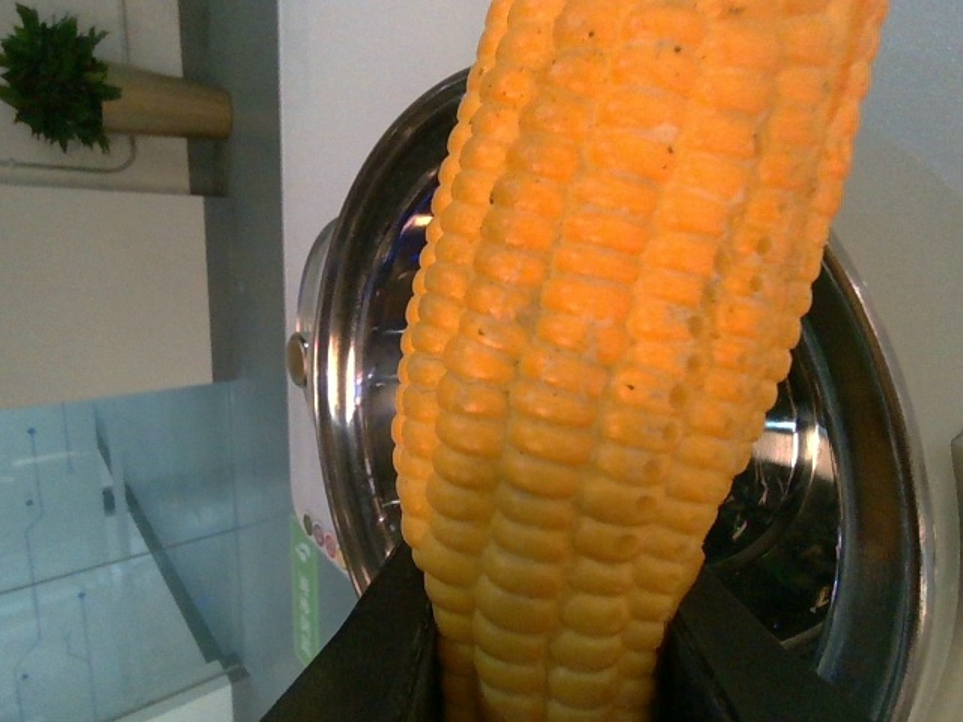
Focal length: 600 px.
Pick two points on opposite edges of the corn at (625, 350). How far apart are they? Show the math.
True size ≈ 4.4 cm
Edge pixels: (411, 299), (778, 387)
Size in the image = √((778 − 411)² + (387 − 299)²) = 377 px
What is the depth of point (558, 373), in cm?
6.3
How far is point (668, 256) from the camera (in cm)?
6.1
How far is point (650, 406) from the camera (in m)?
0.062
